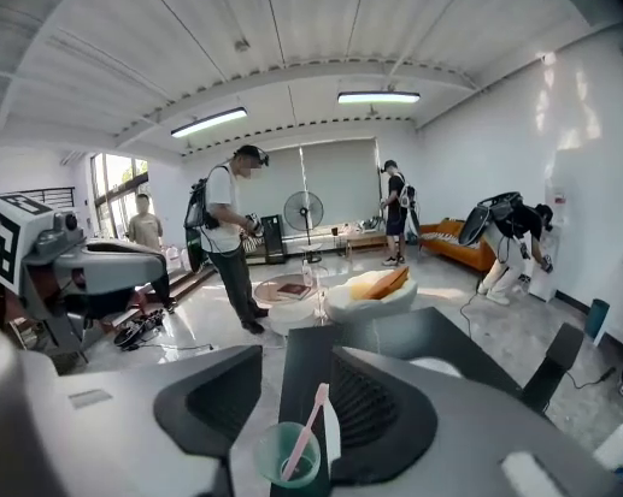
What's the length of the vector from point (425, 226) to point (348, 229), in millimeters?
1642 mm

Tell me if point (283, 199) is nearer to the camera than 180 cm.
nope

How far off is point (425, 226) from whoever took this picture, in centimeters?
332.4 cm

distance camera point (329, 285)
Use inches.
100.8 in

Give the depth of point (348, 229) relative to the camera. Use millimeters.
4173 mm

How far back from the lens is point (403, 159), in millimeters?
3683 mm

